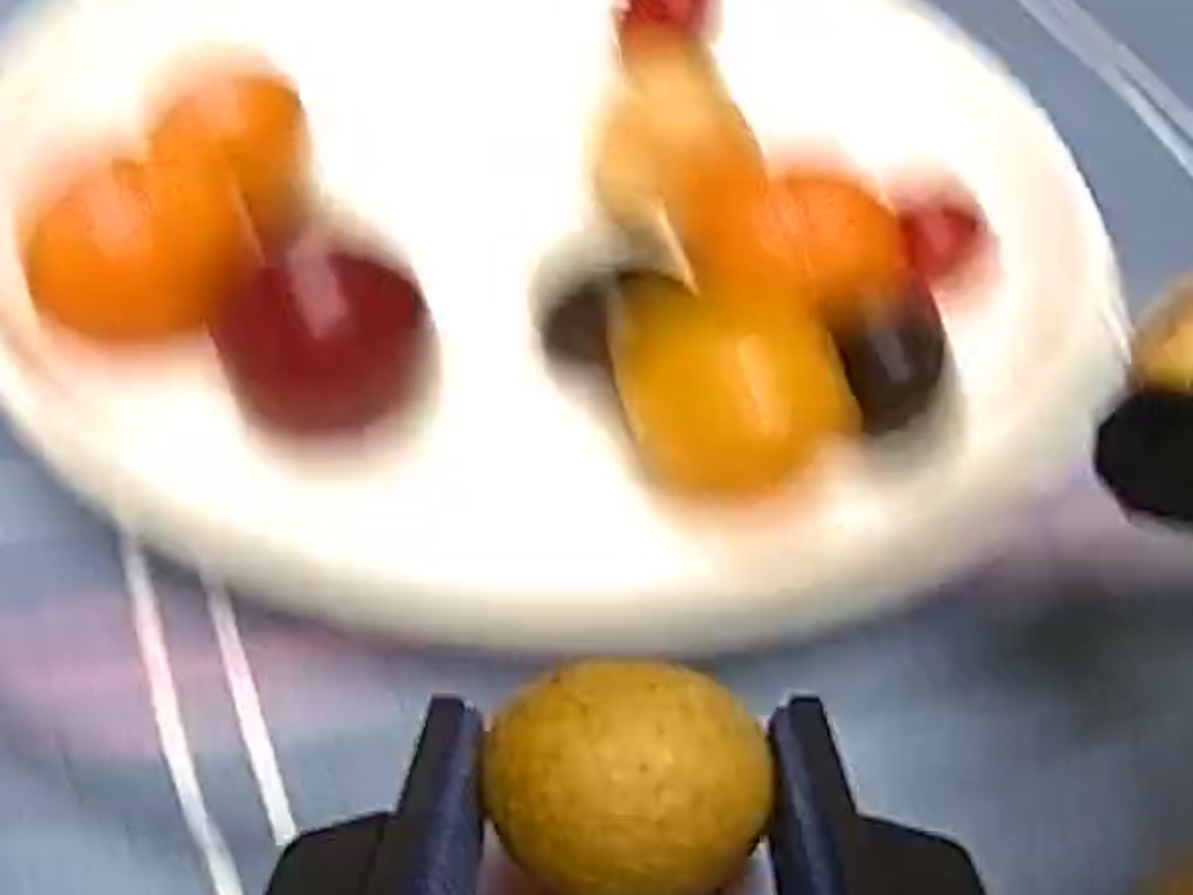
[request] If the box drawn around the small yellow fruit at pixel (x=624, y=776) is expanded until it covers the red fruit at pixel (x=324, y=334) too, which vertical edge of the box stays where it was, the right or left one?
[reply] Right
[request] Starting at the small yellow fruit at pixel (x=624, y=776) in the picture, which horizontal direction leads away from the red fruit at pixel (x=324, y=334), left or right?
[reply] Right
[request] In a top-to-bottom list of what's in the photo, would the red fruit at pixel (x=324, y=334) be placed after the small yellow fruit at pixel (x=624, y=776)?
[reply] No
